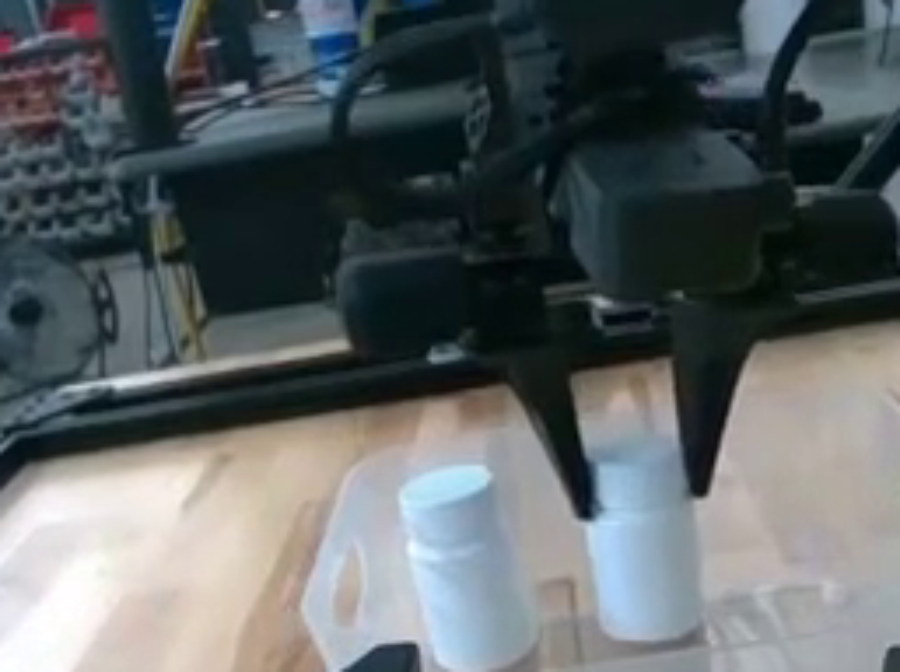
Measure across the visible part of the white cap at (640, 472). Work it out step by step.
Physical span ≈ 3.0 cm
Edge pixels: (597, 478), (680, 467)
Apparent span = √((680 − 597)² + (478 − 467)²) = 84 px
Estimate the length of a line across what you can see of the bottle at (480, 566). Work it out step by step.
Physical span ≈ 3.9 cm
Edge pixels: (414, 583), (516, 558)
Apparent span = √((516 − 414)² + (583 − 558)²) = 105 px
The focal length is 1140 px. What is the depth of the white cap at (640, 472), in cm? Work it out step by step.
Depth = focal length × physical span / apparent span = 1140 × 3.0 / 84 = 40.7 cm
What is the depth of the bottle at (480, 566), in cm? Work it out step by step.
Depth = focal length × physical span / apparent span = 1140 × 3.9 / 105 = 42.3 cm
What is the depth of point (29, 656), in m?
0.552
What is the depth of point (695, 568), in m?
0.424
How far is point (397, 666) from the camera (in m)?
0.100
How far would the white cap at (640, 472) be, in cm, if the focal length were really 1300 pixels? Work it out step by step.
Depth = focal length × physical span / apparent span = 1300 × 3.0 / 84 = 46.4 cm
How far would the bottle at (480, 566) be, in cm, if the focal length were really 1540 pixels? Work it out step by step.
Depth = focal length × physical span / apparent span = 1540 × 3.9 / 105 = 57.2 cm
